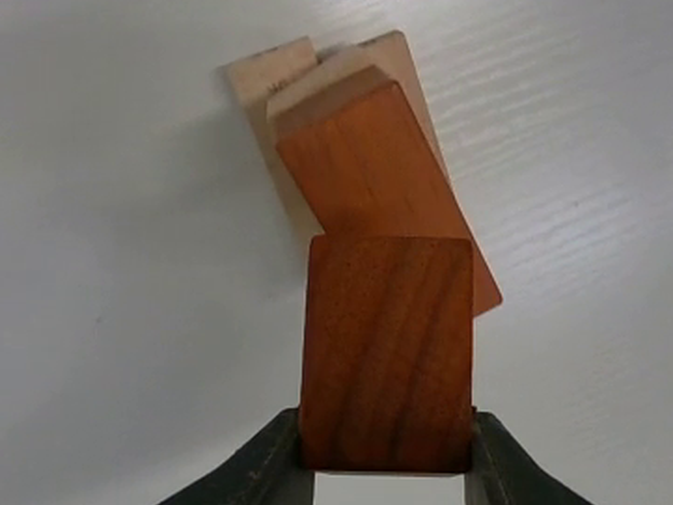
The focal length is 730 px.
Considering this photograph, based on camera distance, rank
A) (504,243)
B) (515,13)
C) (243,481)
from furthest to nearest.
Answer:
(504,243) → (515,13) → (243,481)

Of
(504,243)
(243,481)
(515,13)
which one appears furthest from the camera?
(504,243)

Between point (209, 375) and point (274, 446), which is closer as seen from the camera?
point (274, 446)

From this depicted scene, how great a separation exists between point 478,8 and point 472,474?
0.15 metres

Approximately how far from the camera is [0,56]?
218 mm

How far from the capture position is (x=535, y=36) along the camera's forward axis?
0.23 m

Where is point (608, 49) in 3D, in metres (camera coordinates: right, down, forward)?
(0.086, -0.064, 0.228)

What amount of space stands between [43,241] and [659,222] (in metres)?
0.20

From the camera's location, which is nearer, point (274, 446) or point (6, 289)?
point (274, 446)

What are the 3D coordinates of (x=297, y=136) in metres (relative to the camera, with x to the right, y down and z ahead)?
(-0.008, -0.024, 0.159)

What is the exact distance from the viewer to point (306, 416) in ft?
0.41

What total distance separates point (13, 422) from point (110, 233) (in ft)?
0.26

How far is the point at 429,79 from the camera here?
0.747 ft

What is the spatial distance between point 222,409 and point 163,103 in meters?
0.11

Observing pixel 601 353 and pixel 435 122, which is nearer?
pixel 435 122

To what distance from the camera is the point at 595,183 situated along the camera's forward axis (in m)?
0.24

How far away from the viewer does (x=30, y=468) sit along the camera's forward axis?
0.26 m

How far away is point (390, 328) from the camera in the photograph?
12.5 centimetres

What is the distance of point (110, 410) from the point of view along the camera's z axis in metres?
0.26

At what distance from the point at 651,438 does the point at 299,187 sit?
0.668ft

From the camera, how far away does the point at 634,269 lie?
25.5 cm

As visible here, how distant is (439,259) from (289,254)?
12.2 centimetres

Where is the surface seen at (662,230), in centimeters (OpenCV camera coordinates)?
(11.6, -0.8, 25.1)
